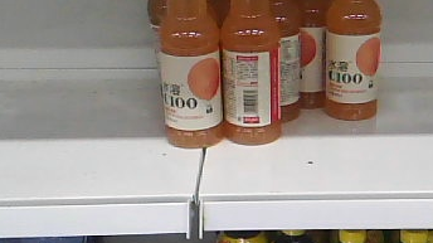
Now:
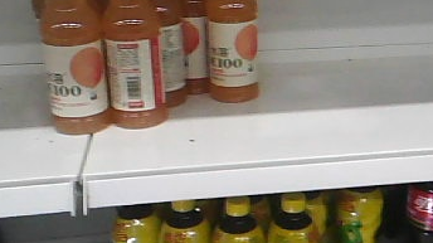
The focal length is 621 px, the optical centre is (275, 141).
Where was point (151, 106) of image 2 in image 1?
[267, 122]
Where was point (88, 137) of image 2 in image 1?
[201, 152]
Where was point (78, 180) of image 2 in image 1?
[194, 200]
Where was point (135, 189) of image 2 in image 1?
[249, 213]
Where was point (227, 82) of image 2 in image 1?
[345, 98]
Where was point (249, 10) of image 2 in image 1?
[373, 22]
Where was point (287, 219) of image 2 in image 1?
out of view
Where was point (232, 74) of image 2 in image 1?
[350, 90]
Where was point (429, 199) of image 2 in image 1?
out of view
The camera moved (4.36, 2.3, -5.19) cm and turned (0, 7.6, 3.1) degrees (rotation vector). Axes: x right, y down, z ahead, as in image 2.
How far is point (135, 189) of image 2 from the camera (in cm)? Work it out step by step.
Same point in image 1: (249, 213)
Lens distortion: small
Corrected for the turn = (249, 213) rotated by (0, -7.6, -3.1) degrees = (170, 218)
Parallax in x = 170 - 135 = 35 px
Pixels from centre = 170 - 275 = -105 px
Depth = (focal length · move right - pixels from centre · move ahead) / parallax = (621 · 4.36 - (-105) · (-5.19)) / 35 = (2707.56 - 544.95) / 35 = 2162.61 / 35 = 61.8 cm
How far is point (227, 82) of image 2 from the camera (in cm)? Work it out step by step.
Same point in image 1: (345, 98)
Lens distortion: small
Corrected for the turn = (345, 98) rotated by (0, -7.6, -3.1) degrees = (260, 97)
Parallax in x = 260 - 227 = 33 px
Pixels from centre = 260 - 275 = -15 px
Depth = (focal length · move right - pixels from centre · move ahead) / parallax = (621 · 4.36 - (-15) · (-5.19)) / 33 = (2707.56 - 77.85) / 33 = 2629.71 / 33 = 79.7 cm
